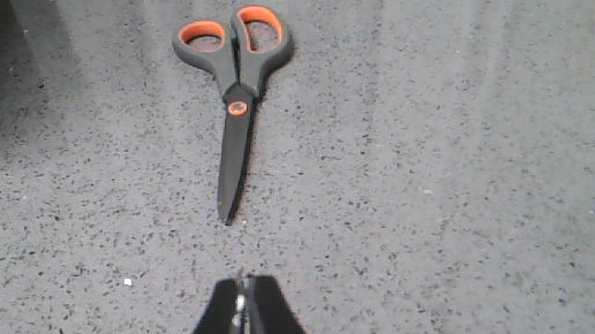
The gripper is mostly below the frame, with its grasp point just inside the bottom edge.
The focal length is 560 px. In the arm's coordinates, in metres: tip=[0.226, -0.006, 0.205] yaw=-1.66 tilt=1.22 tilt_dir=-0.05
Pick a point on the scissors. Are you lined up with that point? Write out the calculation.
Scissors: at (239, 67)
Going straight down, the gripper lands: below the picture
Gap right in the picture ≈ -0.011 m
Gap up in the picture ≈ 0.243 m
Picture right, in the arm's axes = (cos(yaw), sin(yaw)) = (cos(-1.66), sin(-1.66)) = (-0.089, -0.996)
Picture up, in the arm's axes = (-sin(yaw), cos(yaw)) = (0.996, -0.089)
Move = gap right · picture right + gap up · picture up = -0.011 · (-0.089, -0.996) + 0.243 · (0.996, -0.089) = (0.243, -0.011) m
New position = tip + move = (0.226, -0.006) + (0.243, -0.011) = (0.469, -0.017) m
Distance to move = √(0.243² + (-0.011)²) = 0.243 m
Lined up (within 0.02 m)? 0.243 ≥ 0.02, so no
